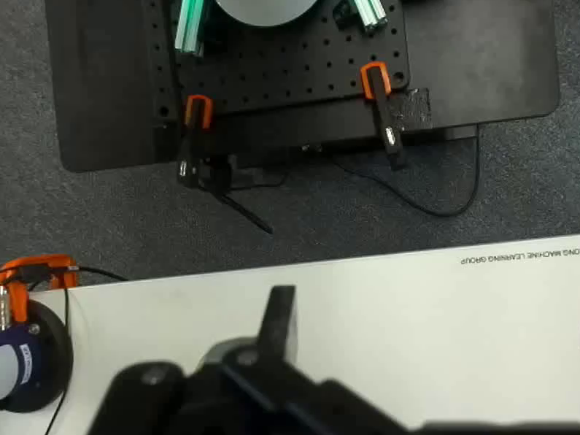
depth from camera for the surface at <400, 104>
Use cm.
Roughly 60.1 cm.
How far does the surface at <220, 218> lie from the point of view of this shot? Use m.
1.513 m, roughly.
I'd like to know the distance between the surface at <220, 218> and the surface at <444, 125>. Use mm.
Just about 995 mm.
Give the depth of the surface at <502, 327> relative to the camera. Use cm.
Around 62.2 cm.
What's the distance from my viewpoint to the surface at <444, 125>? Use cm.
Around 59.3 cm.
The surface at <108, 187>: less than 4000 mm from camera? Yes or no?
yes
